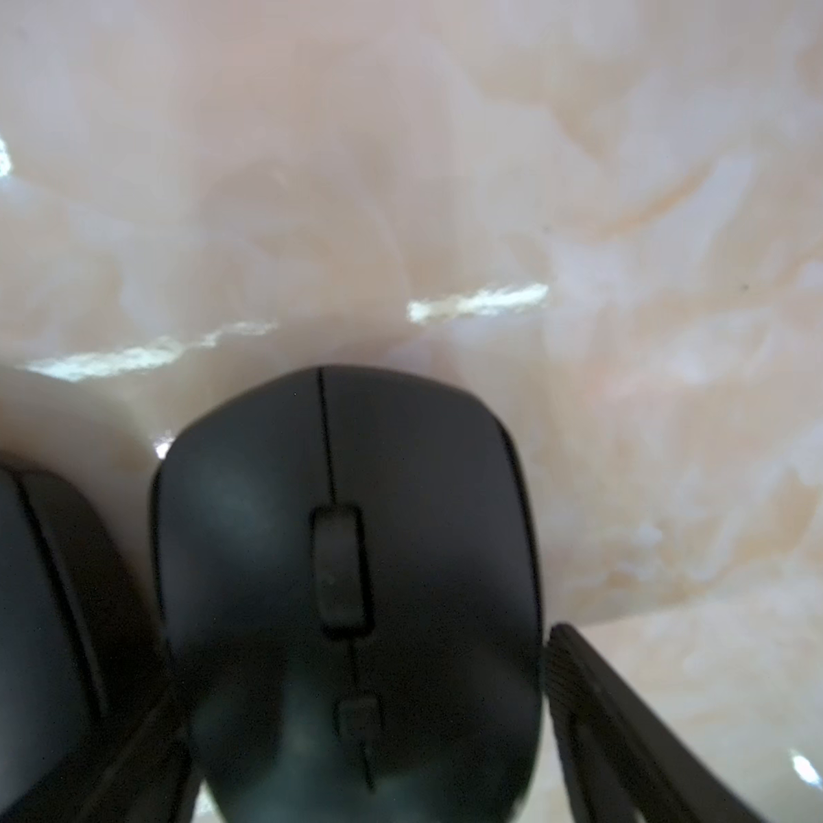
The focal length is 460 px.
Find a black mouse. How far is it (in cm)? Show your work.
Position in the image: (350, 730)
Endpoints: (161, 601), (538, 590)
Apparent size = √((538 − 161)² + (601 − 590)²) = 377 px
Real size ≈ 5.4 cm
Depth = focal length × real size ÷ apparent size = 460 × 5.4 ÷ 377 = 6.6 cm
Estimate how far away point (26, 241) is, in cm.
6.4
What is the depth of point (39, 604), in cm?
6.3
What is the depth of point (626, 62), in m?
0.060
